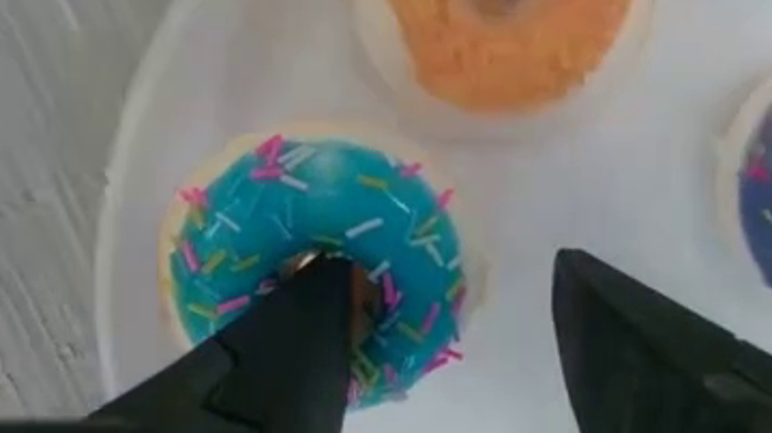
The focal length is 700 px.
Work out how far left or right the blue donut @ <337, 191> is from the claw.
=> 1.8 cm left
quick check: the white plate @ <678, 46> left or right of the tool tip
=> right
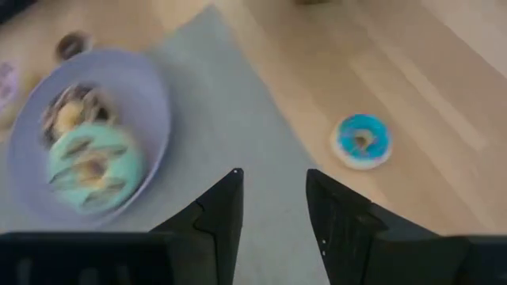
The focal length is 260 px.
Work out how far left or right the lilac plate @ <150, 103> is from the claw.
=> 12.3 cm left
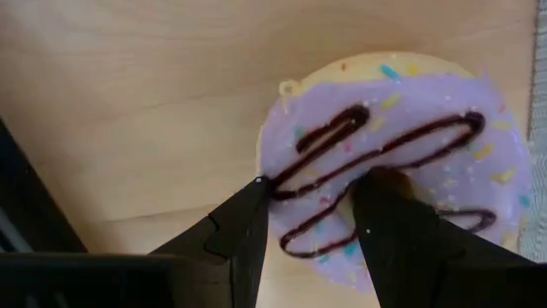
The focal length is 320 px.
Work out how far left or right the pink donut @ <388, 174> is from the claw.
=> 2.4 cm right
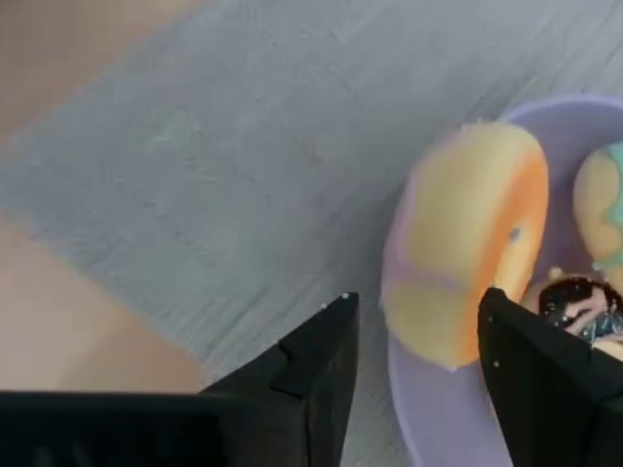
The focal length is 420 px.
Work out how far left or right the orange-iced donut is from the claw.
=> 1.7 cm right
